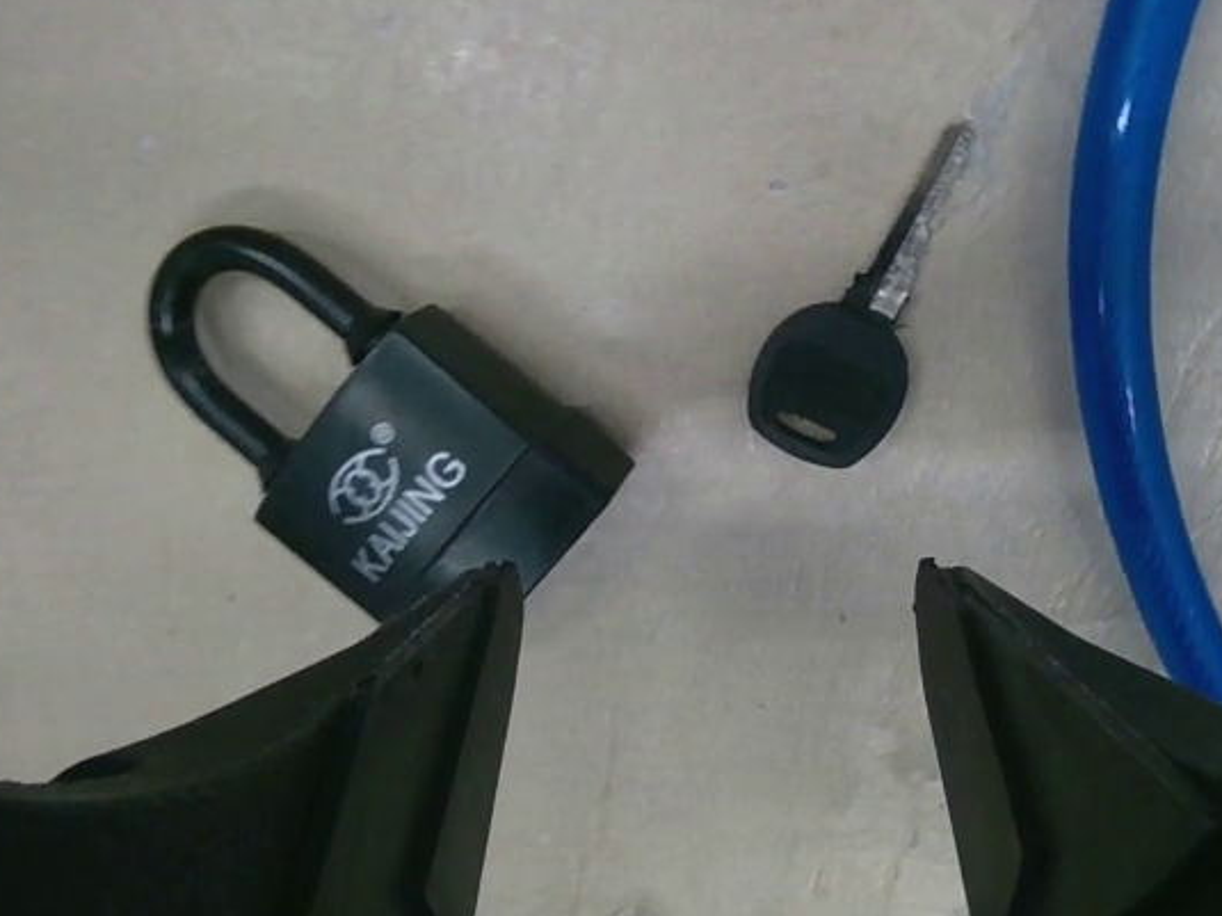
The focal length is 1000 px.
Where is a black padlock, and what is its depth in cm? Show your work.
Location: (441, 476)
Endpoints: (155, 278), (550, 567)
Size in pixels = sqrt((550 - 155)**2 + (567 - 278)**2) = 489 px
True size ~ 8.9 cm
Depth = focal length * true size / size in pixels = 1000 * 8.9 / 489 = 18.2 cm
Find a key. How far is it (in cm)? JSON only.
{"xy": [832, 362], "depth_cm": 17.3}
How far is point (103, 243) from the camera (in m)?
0.19
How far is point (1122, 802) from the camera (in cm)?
7.5
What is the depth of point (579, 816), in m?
0.23
